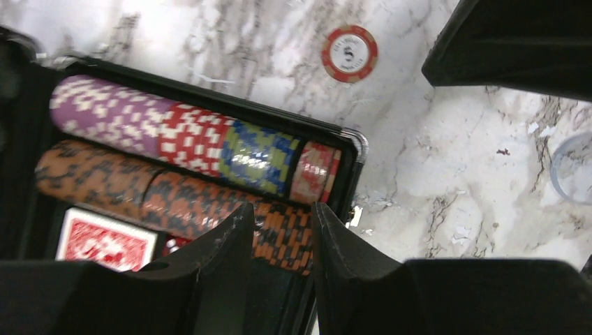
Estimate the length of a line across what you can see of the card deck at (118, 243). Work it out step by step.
Real size ≈ 6.7 cm
Edges: (60, 232), (153, 251)
Size in pixels = √((153 − 60)² + (251 − 232)²) = 95 px
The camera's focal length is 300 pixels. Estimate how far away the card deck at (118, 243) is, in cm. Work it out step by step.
Distance from the camera = focal length × real size ÷ size in pixels = 300 × 6.7 ÷ 95 = 21.2 cm
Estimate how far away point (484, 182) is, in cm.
21.7
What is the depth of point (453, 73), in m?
0.125
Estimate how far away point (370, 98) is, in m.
0.217
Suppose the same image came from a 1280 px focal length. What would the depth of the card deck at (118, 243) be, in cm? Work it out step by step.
Distance from the camera = focal length × real size ÷ size in pixels = 1280 × 6.7 ÷ 95 = 90.3 cm
